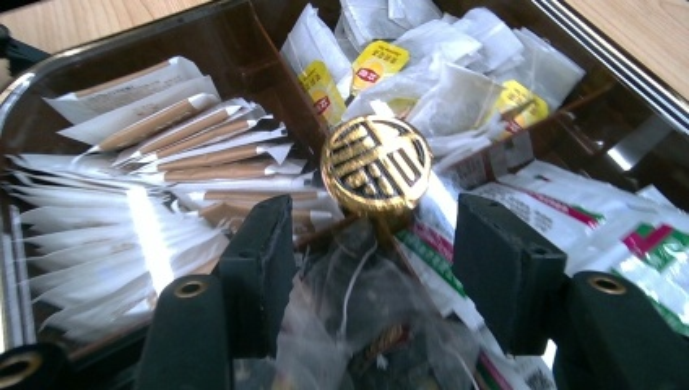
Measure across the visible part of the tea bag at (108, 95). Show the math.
Actual size: about 6.4 cm
Edge pixels: (60, 111), (197, 66)
Size in pixels = sqrt((197 - 60)^2 + (111 - 66)^2) = 144 px
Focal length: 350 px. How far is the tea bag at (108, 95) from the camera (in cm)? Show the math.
Distance = focal length * actual size / size in pixels = 350 * 6.4 / 144 = 15.6 cm
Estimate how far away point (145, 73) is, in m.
0.163
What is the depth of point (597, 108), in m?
0.163
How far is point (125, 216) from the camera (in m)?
0.131
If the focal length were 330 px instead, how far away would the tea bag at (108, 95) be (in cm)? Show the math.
Distance = focal length * actual size / size in pixels = 330 * 6.4 / 144 = 14.7 cm
